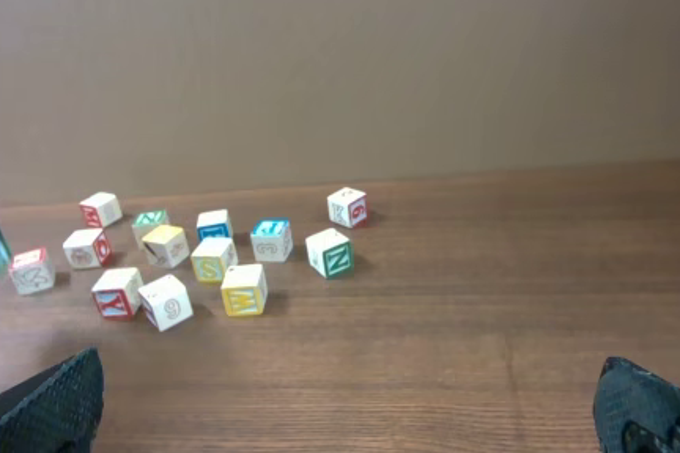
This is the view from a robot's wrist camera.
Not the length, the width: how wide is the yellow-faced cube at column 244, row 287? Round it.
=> 4 centimetres
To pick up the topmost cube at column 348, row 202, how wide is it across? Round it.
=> 4 centimetres
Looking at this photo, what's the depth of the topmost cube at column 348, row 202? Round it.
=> 53 centimetres
